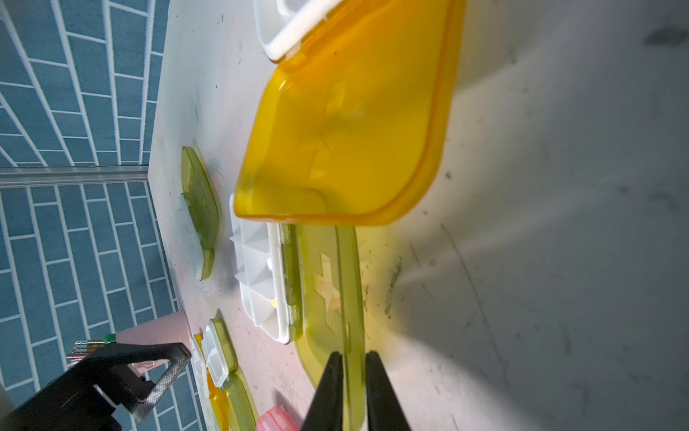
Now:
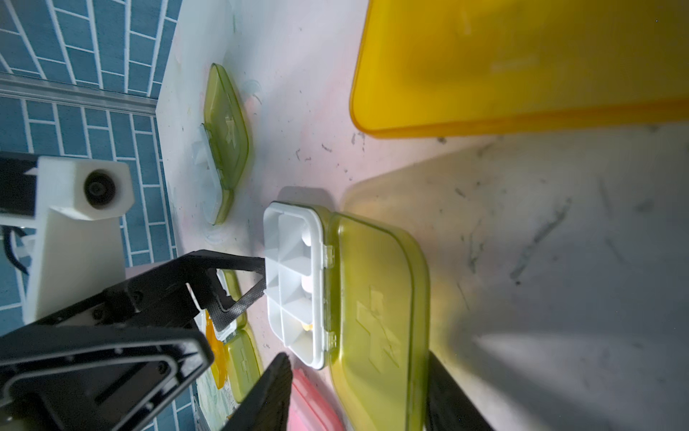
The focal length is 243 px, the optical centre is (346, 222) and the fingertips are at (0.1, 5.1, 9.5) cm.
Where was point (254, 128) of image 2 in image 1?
[220, 197]
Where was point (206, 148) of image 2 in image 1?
[187, 215]
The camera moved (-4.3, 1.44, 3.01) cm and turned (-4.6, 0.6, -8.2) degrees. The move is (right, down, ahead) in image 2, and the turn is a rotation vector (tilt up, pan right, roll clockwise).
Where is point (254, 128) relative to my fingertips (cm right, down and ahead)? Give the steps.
In image 1: (220, 197)
Lens distortion: small
Corrected for the turn = (220, 197) rotated by (4.6, -0.6, 8.2) degrees = (221, 159)
Parallax in x = 221 - 254 = -33 px
Pixels from centre = 221 - 346 = -125 px
Depth = (focal length * move right - pixels from centre * move ahead) / parallax = (243 * (-4.3) - (-125) * 3.01) / (-33) = (-1044.9 - (-376.25)) / (-33) = -668.65 / (-33) = 20.3 cm
Right of the camera ~ -7.8 cm
Down from the camera ~ -7.4 cm
Offset = (right, down, depth) - fingertips = (-7.8, -7.4, 20.3) - (0.1, 5.1, 9.5) = (-7.9, -12.5, 10.8) cm
Would the fingertips close on that exact spot? no
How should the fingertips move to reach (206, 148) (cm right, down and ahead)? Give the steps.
In image 1: (187, 215)
Lens distortion: small, but non-square pixels can throw off triangulation
Estimated depth ~ 26.3 cm
Right of the camera ~ -15.2 cm
Down from the camera ~ -7.4 cm
Offset = (right, down, depth) - fingertips = (-15.2, -7.4, 26.3) - (0.1, 5.1, 9.5) = (-15.3, -12.5, 16.8) cm
Would the fingertips close on that exact spot? no
